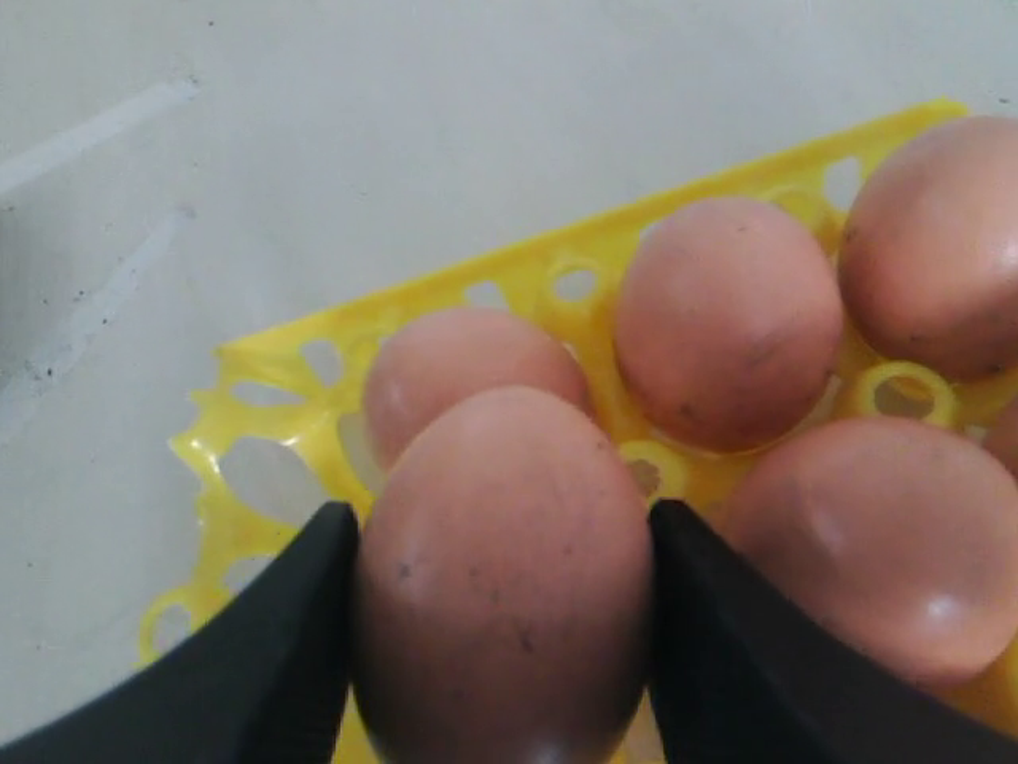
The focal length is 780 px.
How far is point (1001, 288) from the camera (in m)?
0.135
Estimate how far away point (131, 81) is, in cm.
34.6
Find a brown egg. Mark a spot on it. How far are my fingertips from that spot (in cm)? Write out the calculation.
Where the fingertips would meet: pixel (503, 556), depth ≈ 12.0 cm
Brown egg: pixel (506, 569), depth ≈ 9.1 cm
Ahead = object depth − fingertip depth = 9.1 − 12.0 = -2.9 cm
Right of the fingertips ≈ 0.1 cm
Down from the fingertips ≈ -0.6 cm
Total distance = √(ahead² + right² + down²) = √((-2.9)² + 0.1² + (-0.6)²) = 3.0 cm
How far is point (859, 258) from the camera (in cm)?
15.1
